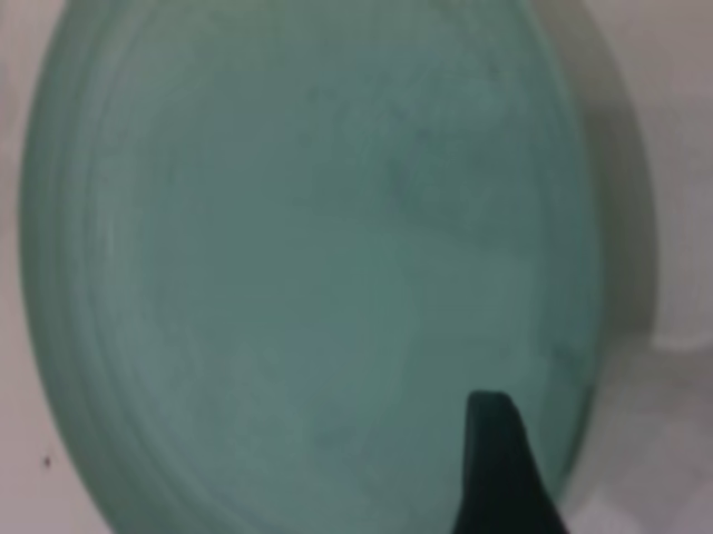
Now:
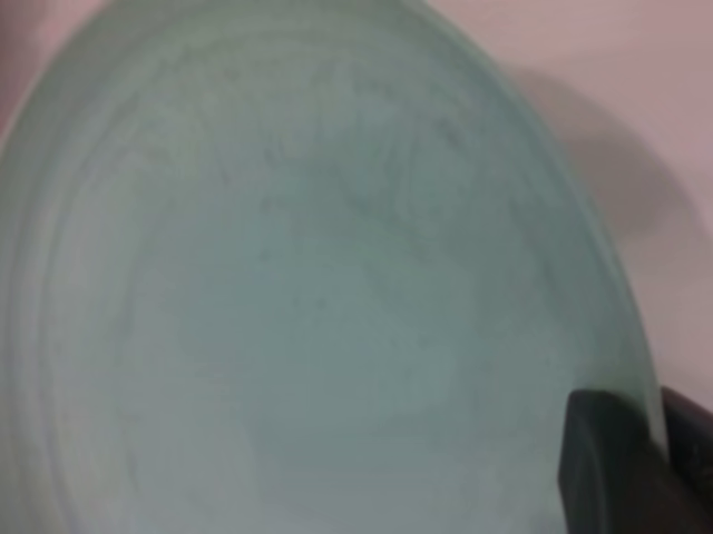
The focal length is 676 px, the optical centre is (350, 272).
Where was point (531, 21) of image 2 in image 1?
out of view
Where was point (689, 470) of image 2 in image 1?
on the gripper
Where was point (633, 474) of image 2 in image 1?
on the gripper
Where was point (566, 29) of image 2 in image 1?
out of view
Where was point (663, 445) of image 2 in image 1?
on the gripper
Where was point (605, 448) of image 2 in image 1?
on the gripper
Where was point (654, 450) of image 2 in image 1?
on the gripper
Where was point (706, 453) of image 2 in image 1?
on the gripper
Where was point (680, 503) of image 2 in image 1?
on the gripper
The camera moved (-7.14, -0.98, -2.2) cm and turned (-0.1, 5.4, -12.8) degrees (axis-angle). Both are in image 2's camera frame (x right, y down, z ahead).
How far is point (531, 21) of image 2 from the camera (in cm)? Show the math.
Same point in image 1: out of view, so can't triangulate
Depth by eye ≈ 19.8 cm
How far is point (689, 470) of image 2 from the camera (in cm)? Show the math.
Same point in image 1: it moves with the camera, so can't triangulate
Depth by eye ≈ 10.2 cm
